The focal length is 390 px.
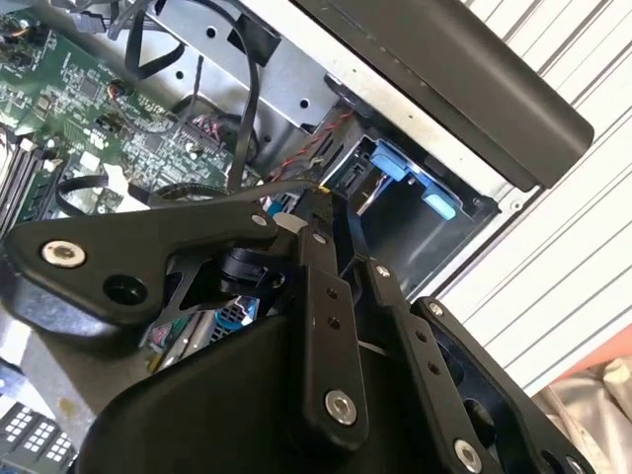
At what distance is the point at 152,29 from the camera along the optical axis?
0.275 m

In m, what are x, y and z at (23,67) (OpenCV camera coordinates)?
(-0.218, -0.126, 0.288)

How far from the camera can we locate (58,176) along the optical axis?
0.318 m

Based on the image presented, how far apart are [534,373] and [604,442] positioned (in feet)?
0.889

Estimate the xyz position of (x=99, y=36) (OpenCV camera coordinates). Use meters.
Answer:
(-0.159, -0.148, 0.285)

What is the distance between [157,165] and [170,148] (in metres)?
0.019

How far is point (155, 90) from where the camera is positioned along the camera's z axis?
30.2cm

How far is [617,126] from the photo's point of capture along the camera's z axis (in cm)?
31.8

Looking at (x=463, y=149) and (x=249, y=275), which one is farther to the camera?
(x=463, y=149)

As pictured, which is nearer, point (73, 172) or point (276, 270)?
point (276, 270)

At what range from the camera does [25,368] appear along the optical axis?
0.065 m

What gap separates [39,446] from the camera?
1.075 feet

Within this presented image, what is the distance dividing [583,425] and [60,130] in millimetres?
762

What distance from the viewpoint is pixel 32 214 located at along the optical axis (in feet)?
1.054

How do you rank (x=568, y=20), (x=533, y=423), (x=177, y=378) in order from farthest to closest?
(x=568, y=20), (x=533, y=423), (x=177, y=378)

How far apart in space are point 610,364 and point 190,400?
83.1 cm

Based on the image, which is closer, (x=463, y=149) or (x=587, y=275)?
(x=463, y=149)

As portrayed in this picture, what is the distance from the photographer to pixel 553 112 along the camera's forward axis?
0.503 feet

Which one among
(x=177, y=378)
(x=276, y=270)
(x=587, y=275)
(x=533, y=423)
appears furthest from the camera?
(x=587, y=275)

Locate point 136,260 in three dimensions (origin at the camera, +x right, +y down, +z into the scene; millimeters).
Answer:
(-34, 5, 75)

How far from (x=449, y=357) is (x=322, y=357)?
51mm

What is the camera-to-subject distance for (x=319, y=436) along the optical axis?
59mm
